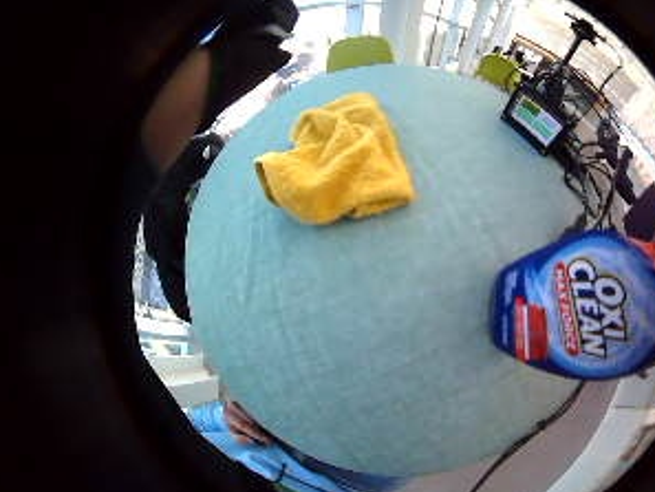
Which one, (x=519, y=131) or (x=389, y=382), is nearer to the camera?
(x=389, y=382)

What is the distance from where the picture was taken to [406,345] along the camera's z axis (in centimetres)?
12.7

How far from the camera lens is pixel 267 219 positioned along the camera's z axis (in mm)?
218

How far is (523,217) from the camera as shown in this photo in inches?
4.62

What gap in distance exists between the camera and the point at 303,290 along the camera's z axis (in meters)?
0.17

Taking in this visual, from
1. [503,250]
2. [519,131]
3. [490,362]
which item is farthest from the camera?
[519,131]

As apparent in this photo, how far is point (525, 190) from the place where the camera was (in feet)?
0.41

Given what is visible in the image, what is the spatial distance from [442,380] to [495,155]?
0.972 ft

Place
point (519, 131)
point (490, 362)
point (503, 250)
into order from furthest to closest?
point (519, 131) → point (503, 250) → point (490, 362)

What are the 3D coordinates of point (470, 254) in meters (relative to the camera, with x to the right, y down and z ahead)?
(0.131, 0.009, 0.131)

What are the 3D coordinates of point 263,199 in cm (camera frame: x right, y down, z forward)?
(-8.9, -5.9, 23.3)

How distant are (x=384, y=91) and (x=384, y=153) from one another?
0.751ft

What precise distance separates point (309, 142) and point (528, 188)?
30.9cm

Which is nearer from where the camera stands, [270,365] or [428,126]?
[270,365]

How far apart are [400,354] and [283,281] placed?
129mm

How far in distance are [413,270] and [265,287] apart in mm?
151

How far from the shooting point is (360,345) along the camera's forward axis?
140mm

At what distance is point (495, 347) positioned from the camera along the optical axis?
0.09 metres

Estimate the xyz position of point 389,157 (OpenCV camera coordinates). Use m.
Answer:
(0.063, -0.100, 0.179)

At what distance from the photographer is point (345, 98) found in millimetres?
239

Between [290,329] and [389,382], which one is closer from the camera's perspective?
[389,382]

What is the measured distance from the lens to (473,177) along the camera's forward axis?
0.508ft

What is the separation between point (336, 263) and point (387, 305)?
60 millimetres
